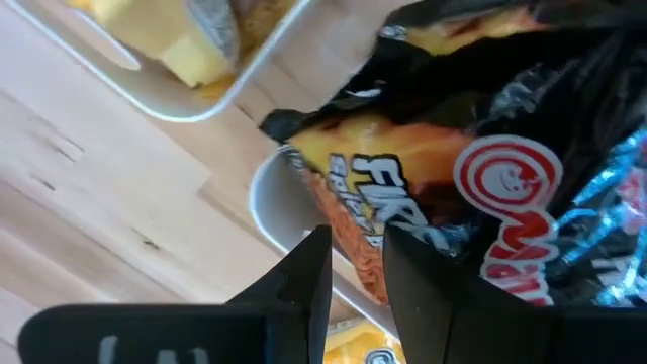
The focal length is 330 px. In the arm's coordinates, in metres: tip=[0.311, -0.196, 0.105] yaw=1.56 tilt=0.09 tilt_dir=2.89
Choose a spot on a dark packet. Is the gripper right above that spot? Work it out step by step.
Dark packet: at (405, 218)
Going straight down, the gripper lands at: (358, 237)
Error right in the picture ≈ 0.014 m
Error up in the picture ≈ 0.010 m
Picture right, in the arm's axes = (cos(yaw), sin(yaw)) = (cos(1.56), sin(1.56)) = (0.011, 1.000)
Picture up, in the arm's axes = (-sin(yaw), cos(yaw)) = (-1.000, 0.011)
Move = error right × picture right + error up × picture up = 0.014 × (0.011, 1.000) + 0.010 × (-1.000, 0.011) = (-0.010, 0.014) m
Target = tip + move = (0.311, -0.196) + (-0.010, 0.014) = (0.301, -0.182) m
Distance to move = √((-0.010)² + 0.014²) = 0.017 m
Lined up (within 0.02 m)? 0.017 < 0.02, so yes
